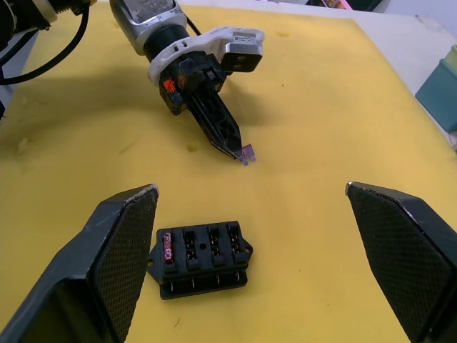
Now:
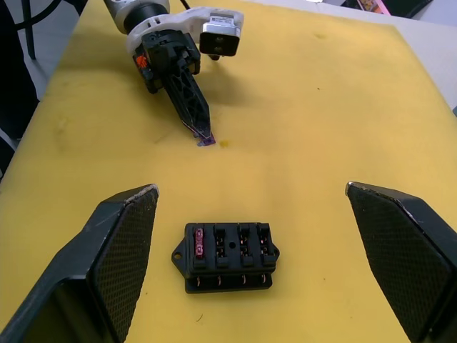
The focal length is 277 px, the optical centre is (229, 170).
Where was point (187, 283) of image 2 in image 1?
[161, 289]
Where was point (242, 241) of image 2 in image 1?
[213, 242]
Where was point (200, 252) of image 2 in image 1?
[169, 256]
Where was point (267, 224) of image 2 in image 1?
[236, 222]
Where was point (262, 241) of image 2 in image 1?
[233, 240]
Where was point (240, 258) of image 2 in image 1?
[211, 258]
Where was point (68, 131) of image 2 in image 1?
[31, 149]
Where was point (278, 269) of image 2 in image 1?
[252, 266]
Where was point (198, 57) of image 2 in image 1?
moved
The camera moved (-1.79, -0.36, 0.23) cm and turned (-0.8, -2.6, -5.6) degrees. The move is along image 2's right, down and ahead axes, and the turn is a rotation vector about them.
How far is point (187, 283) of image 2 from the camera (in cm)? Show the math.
In image 1: (161, 289)
Lens distortion: small
Without the rotation = (161, 289) rotated by (0.8, 2.6, 5.6) degrees = (164, 277)
Shift in x = 164 - 187 = -23 px
Pixels from centre = 164 - 229 = -65 px
Depth = (focal length * move right - pixels from centre * move ahead) / shift = (277 * (-1.79) - (-65) * 0.23) / (-23) = (-495.83 - (-14.95)) / (-23) = -480.88 / (-23) = 20.9 cm
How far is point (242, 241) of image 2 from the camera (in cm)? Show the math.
In image 1: (213, 242)
Lens distortion: small
Without the rotation = (213, 242) rotated by (0.8, 2.6, 5.6) degrees = (219, 236)
Shift in x = 219 - 242 = -23 px
Pixels from centre = 219 - 229 = -10 px
Depth = (focal length * move right - pixels from centre * move ahead) / shift = (277 * (-1.79) - (-10) * 0.23) / (-23) = (-495.83 - (-2.3)) / (-23) = -493.53 / (-23) = 21.5 cm
